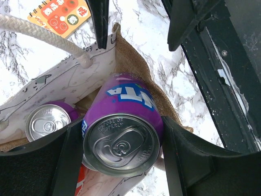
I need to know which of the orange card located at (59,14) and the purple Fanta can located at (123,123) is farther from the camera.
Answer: the orange card
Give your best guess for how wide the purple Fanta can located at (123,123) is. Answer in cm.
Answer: about 5.9 centimeters
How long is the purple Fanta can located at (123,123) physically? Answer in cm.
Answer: about 9.7 centimeters
